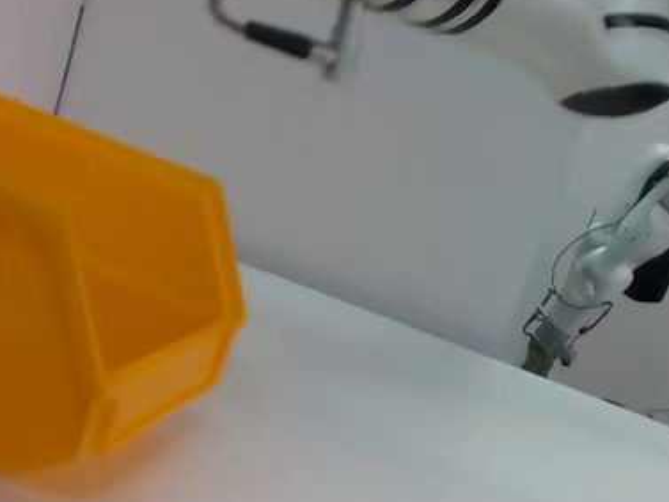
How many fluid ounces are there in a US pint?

16 fluid ounces

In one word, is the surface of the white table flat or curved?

Flat

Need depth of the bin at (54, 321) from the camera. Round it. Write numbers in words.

Forty-one centimetres

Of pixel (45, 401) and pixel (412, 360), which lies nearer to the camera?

Pixel (45, 401)

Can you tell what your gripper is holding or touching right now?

No, my gripper's fingers aren't clearly visible here, so I can't tell whether it is holding or touching anything.

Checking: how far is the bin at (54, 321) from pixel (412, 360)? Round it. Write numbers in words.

Thirty-eight centimetres

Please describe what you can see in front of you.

An open orange plastic bin sits on a white tabletop at the left, close to the camera and a bit blurry. Parts of white robot arms with dark details show at the top and on the right, where cables hang around one of them. A plain pale wall fills the background.

